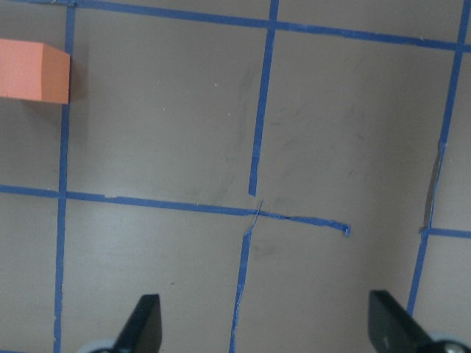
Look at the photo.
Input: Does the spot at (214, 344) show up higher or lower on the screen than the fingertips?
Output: In the 2D image, the spot at (214, 344) appears lower than the fingertips.
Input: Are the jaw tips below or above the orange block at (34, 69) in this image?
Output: In the image, the jaw tips are below the orange block at (34, 69).
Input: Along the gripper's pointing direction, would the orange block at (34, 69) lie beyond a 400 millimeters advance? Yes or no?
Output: no
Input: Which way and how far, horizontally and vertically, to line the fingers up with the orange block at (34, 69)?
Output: 228 millimeters left and 151 millimeters up to line up with the orange block at (34, 69).
